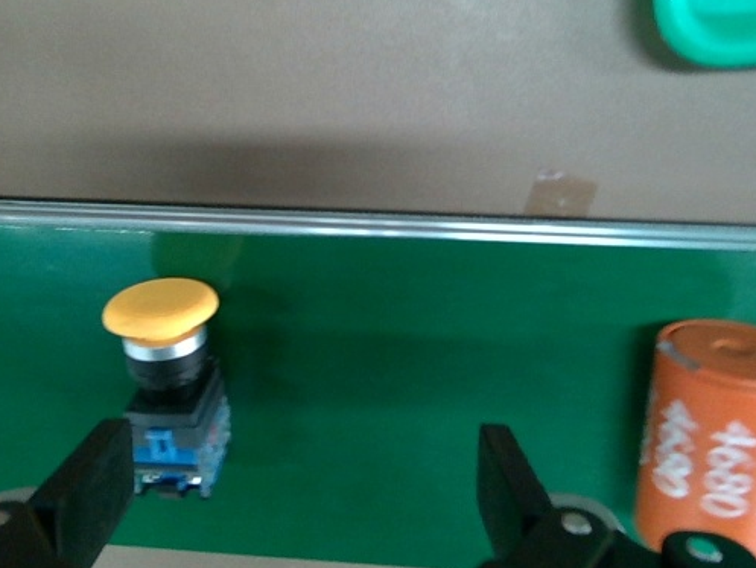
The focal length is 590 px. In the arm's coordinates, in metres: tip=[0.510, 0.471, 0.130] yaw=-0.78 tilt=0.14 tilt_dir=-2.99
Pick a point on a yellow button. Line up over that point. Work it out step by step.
Yellow button: pixel (154, 312)
Going straight down, the gripper lands at: (333, 340)
Gap right in the image ≈ -0.061 m
Gap up in the image ≈ 0.019 m
Image right, in the arm's axes = (cos(yaw), sin(yaw)) = (cos(-0.78), sin(-0.78)) = (0.711, -0.703)
Image up, in the arm's axes = (-sin(yaw), cos(yaw)) = (0.703, 0.711)
Move = gap right × image right + gap up × image up = -0.061 × (0.711, -0.703) + 0.019 × (0.703, 0.711) = (-0.030, 0.056) m
Target = tip + move = (0.510, 0.471) + (-0.030, 0.056) = (0.480, 0.527) m
Distance to move = √((-0.030)² + 0.056²) = 0.064 m
Lined up to begin with (within 0.02 m)? 0.064 ≥ 0.02, so no
